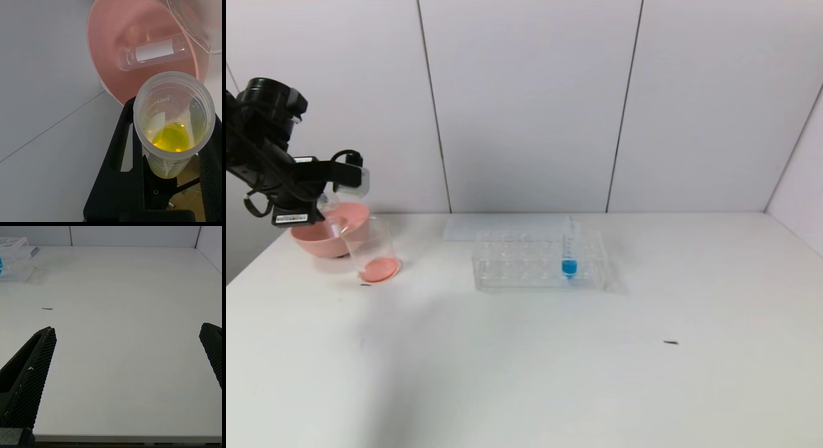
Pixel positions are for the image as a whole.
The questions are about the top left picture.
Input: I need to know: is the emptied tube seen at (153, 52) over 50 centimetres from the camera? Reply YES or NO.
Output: NO
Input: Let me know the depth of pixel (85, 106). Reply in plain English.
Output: 45.1 centimetres or so.
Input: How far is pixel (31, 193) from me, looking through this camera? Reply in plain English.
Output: Its depth is about 45.5 centimetres.
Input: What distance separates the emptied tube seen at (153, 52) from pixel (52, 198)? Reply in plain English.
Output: It comes to 42.0 centimetres.
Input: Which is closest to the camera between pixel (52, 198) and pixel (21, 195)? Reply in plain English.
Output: Looks like pixel (21, 195).
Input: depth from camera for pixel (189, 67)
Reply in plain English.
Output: Roughly 25.9 centimetres.
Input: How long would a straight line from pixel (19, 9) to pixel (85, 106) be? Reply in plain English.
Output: About 22.0 centimetres, straight-line.
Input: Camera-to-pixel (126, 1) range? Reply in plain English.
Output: Looks like 24.1 centimetres.
